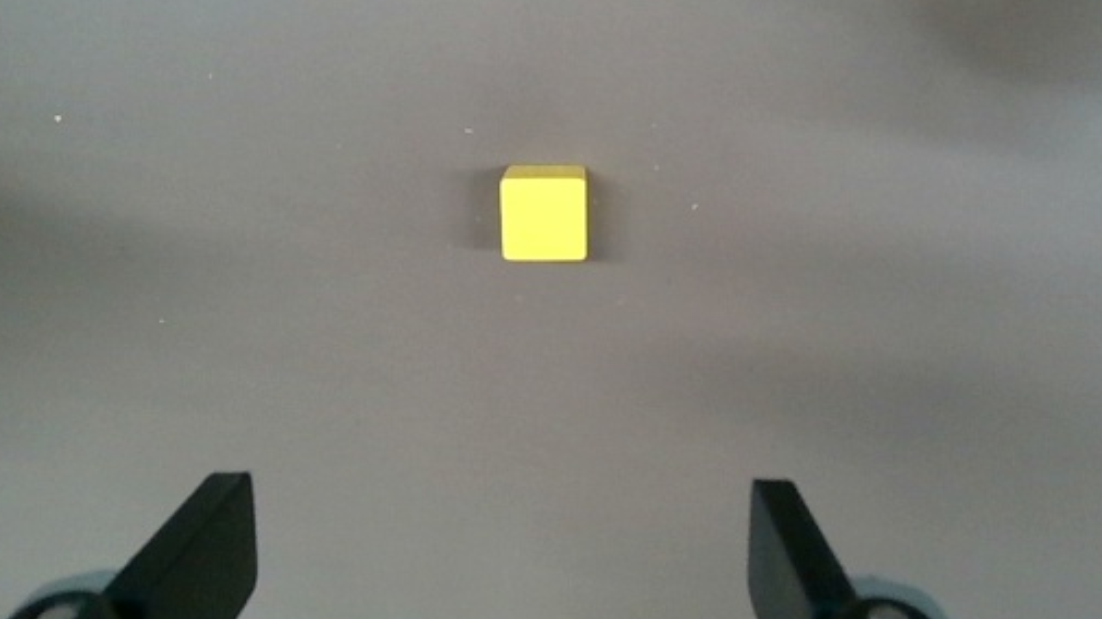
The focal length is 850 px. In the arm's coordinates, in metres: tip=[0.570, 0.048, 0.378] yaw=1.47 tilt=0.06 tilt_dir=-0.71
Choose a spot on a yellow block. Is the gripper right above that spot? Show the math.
Yellow block: pixel (540, 195)
Spot straight below the gripper: (562, 201)
Offset right in the picture ≈ -0.013 m
Offset up in the picture ≈ 0.004 m
Picture right, in the arm's axes = (cos(yaw), sin(yaw)) = (cos(1.47), sin(1.47)) = (0.101, 0.995)
Picture up, in the arm's axes = (-sin(yaw), cos(yaw)) = (-0.995, 0.101)
Move = offset right × picture right + offset up × picture up = -0.013 × (0.101, 0.995) + 0.004 × (-0.995, 0.101) = (-0.005, -0.013) m
New position = tip + move = (0.570, 0.048) + (-0.005, -0.013) = (0.565, 0.035) m
Distance to move = √((-0.005)² + (-0.013)²) = 0.014 m
Lined up (within 0.02 m)? 0.014 < 0.02, so yes
